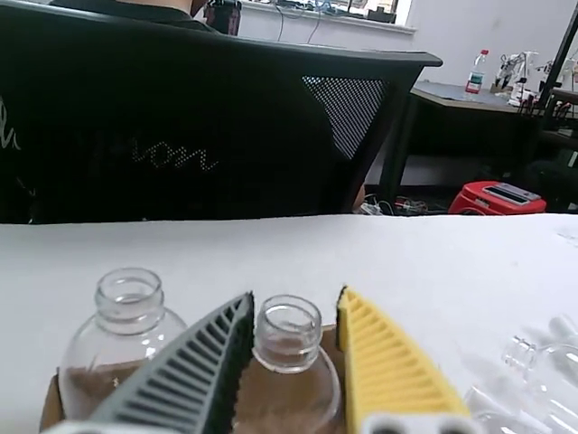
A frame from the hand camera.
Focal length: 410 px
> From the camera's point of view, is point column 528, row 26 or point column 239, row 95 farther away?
Point column 528, row 26.
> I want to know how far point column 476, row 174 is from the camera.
265 cm.
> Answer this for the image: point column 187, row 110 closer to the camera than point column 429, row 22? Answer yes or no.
Yes.
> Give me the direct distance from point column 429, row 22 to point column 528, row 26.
69 cm.
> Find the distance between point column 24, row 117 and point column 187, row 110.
19 cm.
